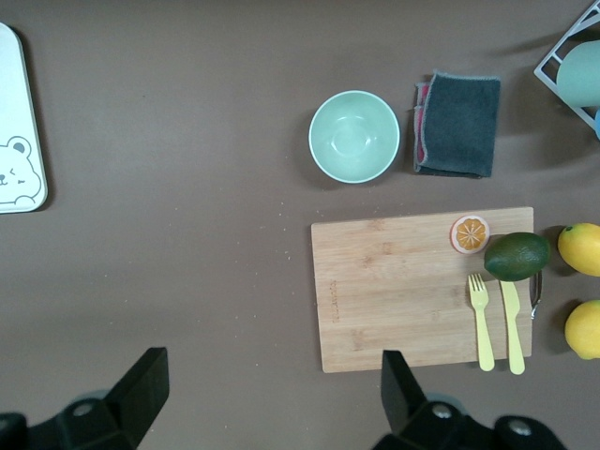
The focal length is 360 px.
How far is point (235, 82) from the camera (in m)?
0.52
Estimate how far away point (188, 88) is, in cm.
51.8
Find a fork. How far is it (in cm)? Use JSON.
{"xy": [478, 290], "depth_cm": 53.5}
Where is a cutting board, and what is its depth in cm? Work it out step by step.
Position in the image: (390, 276)
Opposite edges: (421, 215), (433, 364)
Apparent size = sqrt((433 - 421)^2 + (364 - 215)^2) = 149 px
Real size ≈ 23.6 cm
Distance from the camera = focal length * real size / apparent size = 360 * 23.6 / 149 = 57.0 cm
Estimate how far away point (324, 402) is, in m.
0.59
